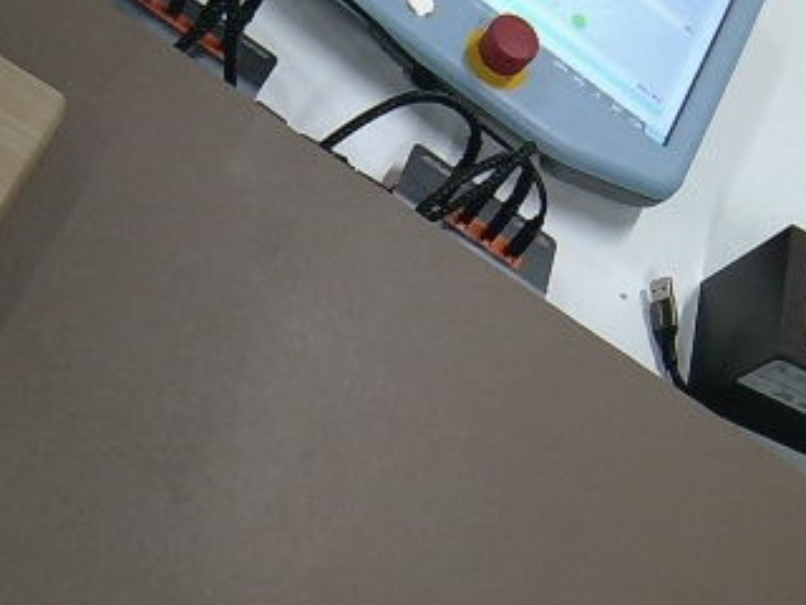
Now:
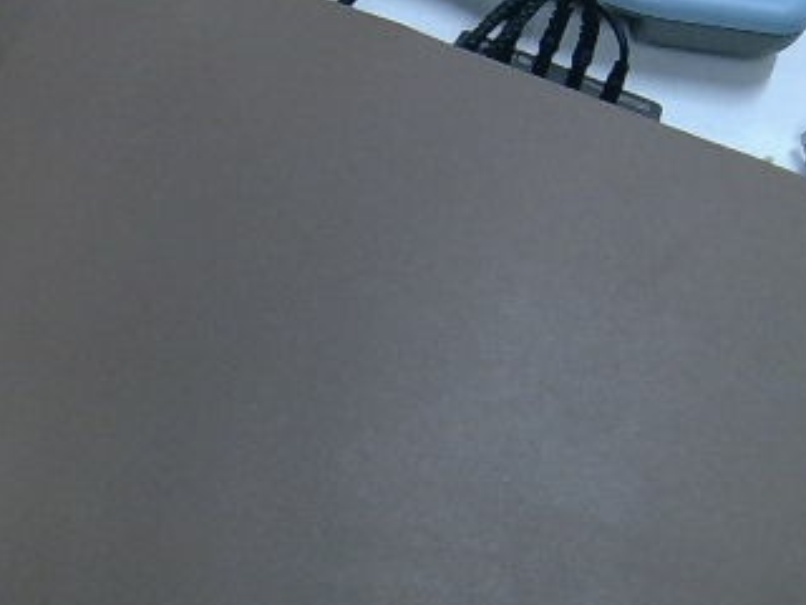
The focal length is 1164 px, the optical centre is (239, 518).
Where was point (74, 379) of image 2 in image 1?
[132, 483]
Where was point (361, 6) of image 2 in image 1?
[335, 97]
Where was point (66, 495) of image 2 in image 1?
[122, 580]
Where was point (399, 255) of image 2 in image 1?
[375, 407]
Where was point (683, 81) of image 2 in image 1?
[572, 213]
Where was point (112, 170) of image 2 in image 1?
[168, 300]
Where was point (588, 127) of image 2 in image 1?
[520, 314]
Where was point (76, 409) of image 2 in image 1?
[133, 509]
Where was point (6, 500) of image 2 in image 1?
[78, 580]
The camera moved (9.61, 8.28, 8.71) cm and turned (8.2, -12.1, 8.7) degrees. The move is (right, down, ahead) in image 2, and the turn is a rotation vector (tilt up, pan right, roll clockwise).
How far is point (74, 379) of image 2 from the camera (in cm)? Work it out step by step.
Same point in image 1: (132, 483)
Lens distortion: small
With the camera's turn undone = (132, 483) rotated by (-8.2, 12.1, -8.7) degrees = (387, 648)
Parallax in x = 387 - 74 = 313 px
Pixels from centre = 387 - 239 = 148 px
Depth = (focal length * move right - pixels from centre * move ahead) / parallax = (1164 * 9.61 - 148 * 8.71) / 313 = (11186.04 - 1289.08) / 313 = 9896.96 / 313 = 31.6 cm
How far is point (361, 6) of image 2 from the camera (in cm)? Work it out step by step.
Same point in image 1: (335, 97)
Lens distortion: small
With the camera's turn undone = (335, 97) rotated by (-8.2, 12.1, -8.7) degrees = (528, 238)
Parallax in y = 238 - 6 = 232 px
Pixels from centre = 238 - 518 = -280 px
Depth = (focal length * move down - pixels from centre * move ahead) / parallax = (1164 * 8.28 - (-280) * 8.71) / 232 = (9637.92 - (-2438.8)) / 232 = 12076.72 / 232 = 52.1 cm
